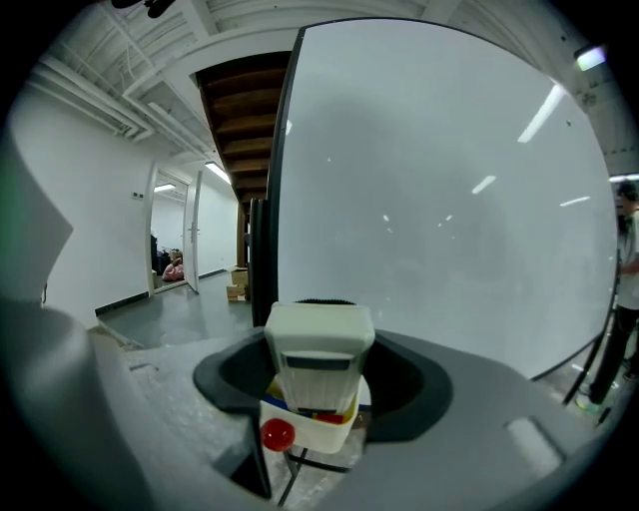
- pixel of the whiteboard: (449, 201)
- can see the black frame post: 1.
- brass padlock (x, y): Not in the image.
